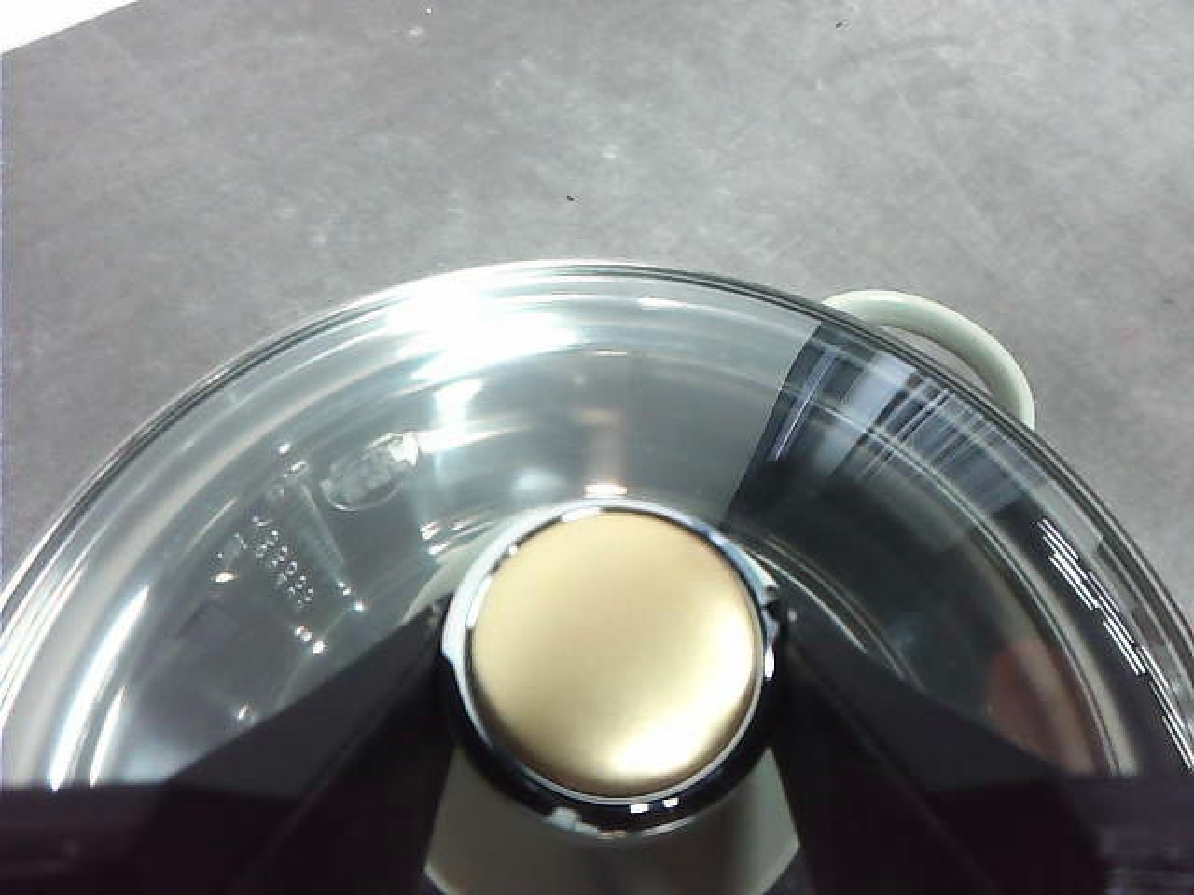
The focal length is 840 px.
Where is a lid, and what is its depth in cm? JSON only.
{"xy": [325, 489], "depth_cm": 20.5}
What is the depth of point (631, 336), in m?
0.221
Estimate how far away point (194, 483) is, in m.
0.191
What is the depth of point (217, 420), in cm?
19.5
